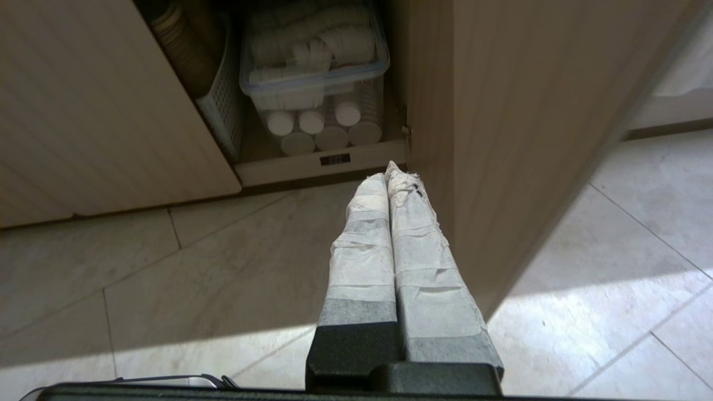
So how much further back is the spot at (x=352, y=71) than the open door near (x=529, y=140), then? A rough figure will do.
From the viewpoint, the spot at (x=352, y=71) is farther than the open door near (x=529, y=140) by approximately 15 inches.

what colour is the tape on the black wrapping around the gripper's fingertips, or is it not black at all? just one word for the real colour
white

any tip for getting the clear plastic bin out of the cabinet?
grip it by the rim and slide it out slowly and level so the stuff inside doesn't shift.

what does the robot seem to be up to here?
reaching toward an open cabinet

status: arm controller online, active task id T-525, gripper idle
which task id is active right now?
the active task id is T-525.

